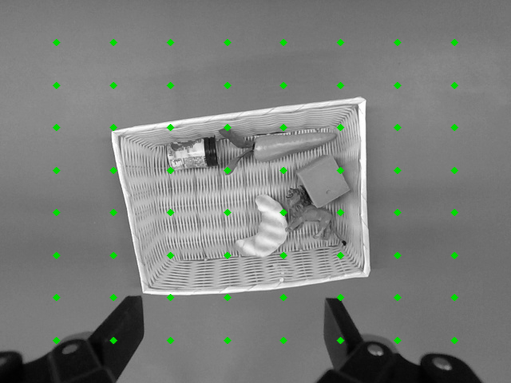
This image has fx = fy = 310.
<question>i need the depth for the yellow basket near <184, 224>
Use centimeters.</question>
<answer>~56.0cm</answer>
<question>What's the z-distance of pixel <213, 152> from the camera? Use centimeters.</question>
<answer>~49.2cm</answer>
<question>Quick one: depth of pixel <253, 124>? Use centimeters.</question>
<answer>~48.6cm</answer>
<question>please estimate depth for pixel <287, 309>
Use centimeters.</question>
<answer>~59.5cm</answer>
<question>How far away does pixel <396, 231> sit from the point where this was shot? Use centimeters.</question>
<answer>~56.5cm</answer>
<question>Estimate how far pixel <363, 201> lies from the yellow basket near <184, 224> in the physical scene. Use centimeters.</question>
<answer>~31.1cm</answer>
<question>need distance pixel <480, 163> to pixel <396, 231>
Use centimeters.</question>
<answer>~18.7cm</answer>
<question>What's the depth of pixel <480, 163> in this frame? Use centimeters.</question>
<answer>~54.0cm</answer>
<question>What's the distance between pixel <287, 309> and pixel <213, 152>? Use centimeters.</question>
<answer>~33.4cm</answer>
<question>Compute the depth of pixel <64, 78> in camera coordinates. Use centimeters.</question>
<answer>~51.4cm</answer>
